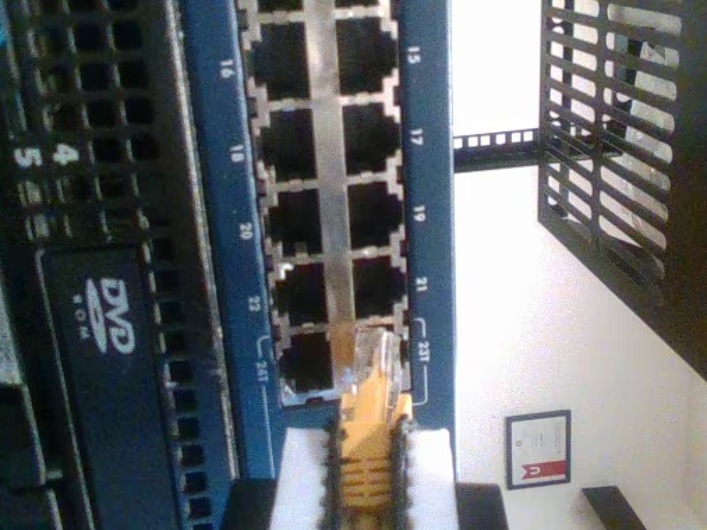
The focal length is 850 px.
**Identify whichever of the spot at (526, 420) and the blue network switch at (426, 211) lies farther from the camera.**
the spot at (526, 420)

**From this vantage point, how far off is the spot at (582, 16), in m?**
about 0.476 m

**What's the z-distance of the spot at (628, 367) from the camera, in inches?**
about 125.6 in

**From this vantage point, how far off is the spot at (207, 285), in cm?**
about 14.2 cm

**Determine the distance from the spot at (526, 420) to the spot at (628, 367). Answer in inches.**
about 18.2 in

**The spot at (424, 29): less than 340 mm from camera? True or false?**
true

